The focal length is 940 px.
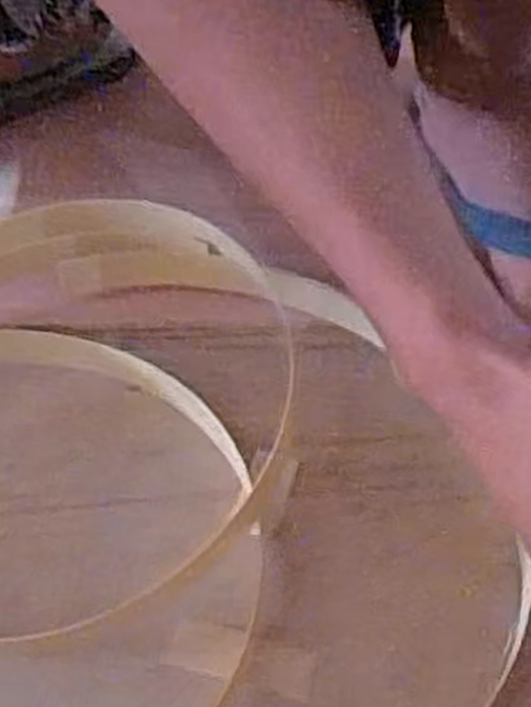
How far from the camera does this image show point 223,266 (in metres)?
0.458

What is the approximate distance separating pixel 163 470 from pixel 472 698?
0.554 feet

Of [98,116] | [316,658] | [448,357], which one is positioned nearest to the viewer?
[448,357]

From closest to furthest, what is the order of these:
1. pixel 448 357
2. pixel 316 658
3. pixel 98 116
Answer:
1. pixel 448 357
2. pixel 316 658
3. pixel 98 116

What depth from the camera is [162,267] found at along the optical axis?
1.514ft

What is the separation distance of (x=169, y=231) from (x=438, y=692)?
0.810 feet

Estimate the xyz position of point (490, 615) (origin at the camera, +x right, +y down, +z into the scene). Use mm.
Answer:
(92, 107, 368)

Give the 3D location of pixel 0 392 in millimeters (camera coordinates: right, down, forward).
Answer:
(-126, 20, 458)

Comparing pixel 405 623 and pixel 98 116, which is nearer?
pixel 405 623

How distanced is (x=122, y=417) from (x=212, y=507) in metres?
0.066

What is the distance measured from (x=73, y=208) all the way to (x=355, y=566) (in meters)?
0.219

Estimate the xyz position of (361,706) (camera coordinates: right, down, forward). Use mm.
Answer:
(36, 135, 342)

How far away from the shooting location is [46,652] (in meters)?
0.360

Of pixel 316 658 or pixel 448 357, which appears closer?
pixel 448 357

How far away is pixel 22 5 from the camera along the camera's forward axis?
51.6 centimetres

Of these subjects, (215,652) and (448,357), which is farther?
(215,652)

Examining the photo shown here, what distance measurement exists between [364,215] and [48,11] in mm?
284

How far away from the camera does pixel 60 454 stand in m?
0.432

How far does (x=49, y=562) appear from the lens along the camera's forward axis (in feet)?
1.302

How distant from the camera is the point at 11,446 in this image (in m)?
0.437

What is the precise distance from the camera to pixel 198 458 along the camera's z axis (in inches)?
16.77

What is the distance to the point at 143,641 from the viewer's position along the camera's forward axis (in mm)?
356

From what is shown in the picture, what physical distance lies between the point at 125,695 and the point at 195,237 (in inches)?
8.58
